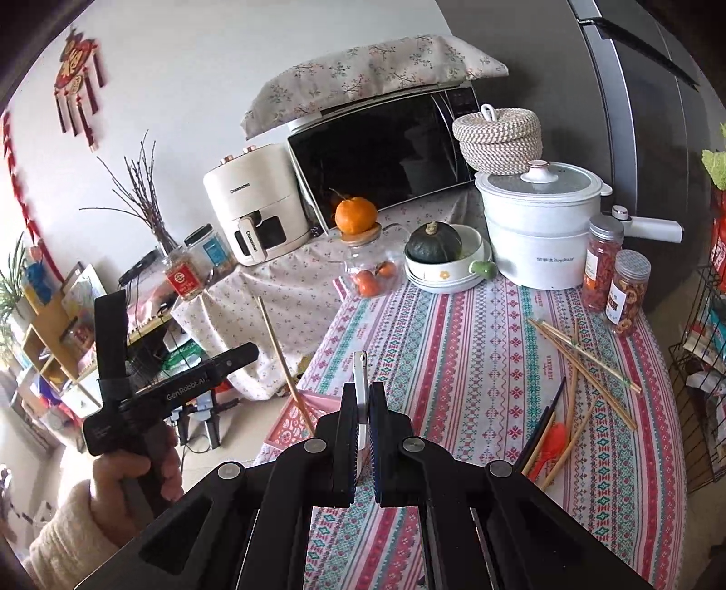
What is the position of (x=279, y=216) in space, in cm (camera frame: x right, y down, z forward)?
(-21.4, -25.7, 64.2)

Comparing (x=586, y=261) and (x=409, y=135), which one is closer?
(x=586, y=261)

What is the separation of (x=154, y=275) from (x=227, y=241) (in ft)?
1.518

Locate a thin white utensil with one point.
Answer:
(360,377)

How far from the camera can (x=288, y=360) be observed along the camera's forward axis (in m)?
0.752

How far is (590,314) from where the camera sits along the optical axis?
1.120 ft

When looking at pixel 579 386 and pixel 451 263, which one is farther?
pixel 451 263

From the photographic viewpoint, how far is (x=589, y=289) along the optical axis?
1.088 ft

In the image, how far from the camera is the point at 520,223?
35.4cm

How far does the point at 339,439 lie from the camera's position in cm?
8.4

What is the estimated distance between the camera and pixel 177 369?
0.815 metres

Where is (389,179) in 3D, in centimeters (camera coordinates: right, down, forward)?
(5.7, -31.7, 57.9)

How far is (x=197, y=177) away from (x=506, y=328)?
0.991 m

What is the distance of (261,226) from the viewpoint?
63.6cm

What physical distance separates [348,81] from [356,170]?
0.687 feet

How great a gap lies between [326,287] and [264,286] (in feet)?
0.561

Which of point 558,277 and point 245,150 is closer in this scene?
point 558,277

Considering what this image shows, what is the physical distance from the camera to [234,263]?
74.0 centimetres
